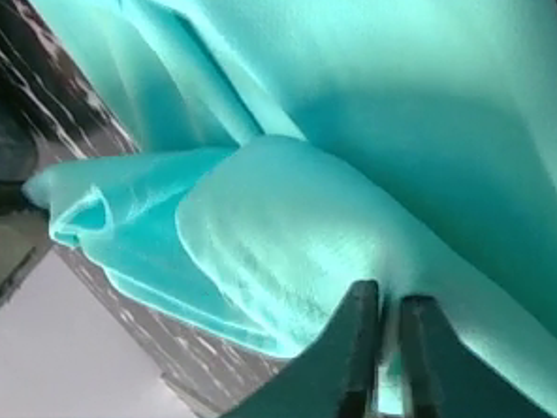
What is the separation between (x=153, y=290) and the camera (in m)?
0.25

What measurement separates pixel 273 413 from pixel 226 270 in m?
0.12

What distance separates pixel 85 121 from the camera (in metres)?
0.41

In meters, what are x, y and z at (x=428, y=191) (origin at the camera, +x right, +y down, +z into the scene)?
(0.037, -0.004, 0.180)

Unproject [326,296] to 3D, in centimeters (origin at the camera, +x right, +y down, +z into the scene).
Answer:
(1.2, 2.1, 17.5)

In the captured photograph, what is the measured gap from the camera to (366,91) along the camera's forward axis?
17.6cm

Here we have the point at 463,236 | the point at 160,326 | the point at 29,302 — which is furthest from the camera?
the point at 29,302

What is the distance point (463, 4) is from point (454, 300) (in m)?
0.06

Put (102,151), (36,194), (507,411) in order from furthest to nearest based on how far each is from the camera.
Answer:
1. (102,151)
2. (36,194)
3. (507,411)

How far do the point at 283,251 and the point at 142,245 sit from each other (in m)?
0.08

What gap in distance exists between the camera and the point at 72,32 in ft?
0.97

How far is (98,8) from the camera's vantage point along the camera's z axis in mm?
268

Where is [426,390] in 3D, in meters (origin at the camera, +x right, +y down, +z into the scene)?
(0.018, 0.022, 0.087)

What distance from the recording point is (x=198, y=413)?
104.2 cm

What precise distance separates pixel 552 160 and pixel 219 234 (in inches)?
3.57

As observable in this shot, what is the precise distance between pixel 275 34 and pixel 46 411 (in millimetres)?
881

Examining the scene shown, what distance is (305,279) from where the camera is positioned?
179mm

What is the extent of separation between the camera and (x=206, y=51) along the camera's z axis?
0.22 m

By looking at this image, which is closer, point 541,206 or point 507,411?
point 507,411

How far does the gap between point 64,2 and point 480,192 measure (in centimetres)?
18.3

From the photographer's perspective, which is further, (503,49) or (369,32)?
(369,32)

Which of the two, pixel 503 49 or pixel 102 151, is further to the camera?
pixel 102 151

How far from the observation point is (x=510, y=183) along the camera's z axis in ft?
0.52
